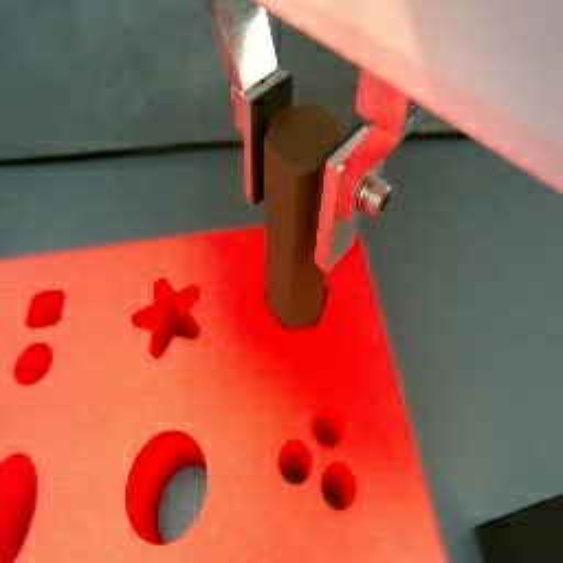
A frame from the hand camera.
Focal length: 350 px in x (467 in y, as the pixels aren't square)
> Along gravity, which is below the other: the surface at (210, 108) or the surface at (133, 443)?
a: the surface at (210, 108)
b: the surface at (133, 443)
a: the surface at (210, 108)
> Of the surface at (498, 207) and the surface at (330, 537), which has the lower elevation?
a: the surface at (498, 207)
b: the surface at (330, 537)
a: the surface at (498, 207)
